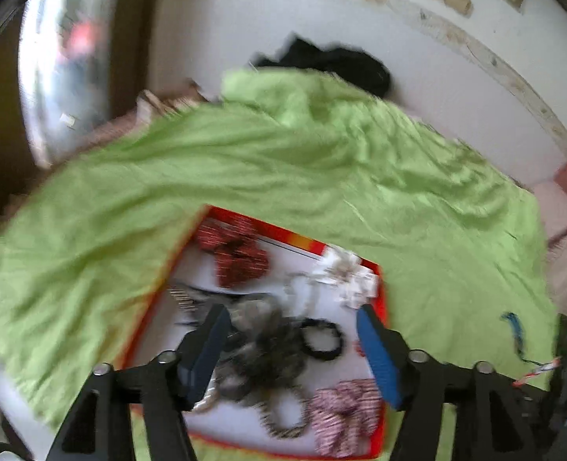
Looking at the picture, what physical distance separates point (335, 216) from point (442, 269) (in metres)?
0.242

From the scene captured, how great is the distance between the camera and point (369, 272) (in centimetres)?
29.7

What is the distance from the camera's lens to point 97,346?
167 millimetres

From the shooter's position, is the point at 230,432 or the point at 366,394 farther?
the point at 366,394

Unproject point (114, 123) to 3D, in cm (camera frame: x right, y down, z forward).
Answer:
(-44.3, -28.6, 47.5)

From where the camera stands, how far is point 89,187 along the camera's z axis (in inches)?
11.54

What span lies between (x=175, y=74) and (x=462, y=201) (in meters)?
1.163

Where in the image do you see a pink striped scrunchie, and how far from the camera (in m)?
(344, 415), 0.171 m

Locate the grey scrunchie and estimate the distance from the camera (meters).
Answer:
(264,348), 0.172 meters

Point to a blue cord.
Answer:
[515, 329]

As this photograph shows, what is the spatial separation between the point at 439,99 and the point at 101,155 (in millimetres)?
981

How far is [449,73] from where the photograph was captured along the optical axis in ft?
1.790

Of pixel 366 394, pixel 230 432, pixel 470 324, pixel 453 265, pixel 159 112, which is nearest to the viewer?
pixel 230 432

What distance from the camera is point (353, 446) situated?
0.148 m

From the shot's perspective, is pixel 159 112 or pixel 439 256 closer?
pixel 439 256

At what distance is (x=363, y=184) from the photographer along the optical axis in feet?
1.717

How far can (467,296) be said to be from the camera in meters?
0.367

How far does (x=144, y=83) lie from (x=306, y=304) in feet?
3.665

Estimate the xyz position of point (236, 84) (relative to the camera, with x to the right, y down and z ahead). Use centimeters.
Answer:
(-13.0, -39.6, 55.9)

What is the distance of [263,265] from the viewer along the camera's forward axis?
0.267 meters

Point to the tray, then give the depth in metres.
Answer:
[381, 297], 0.293 metres
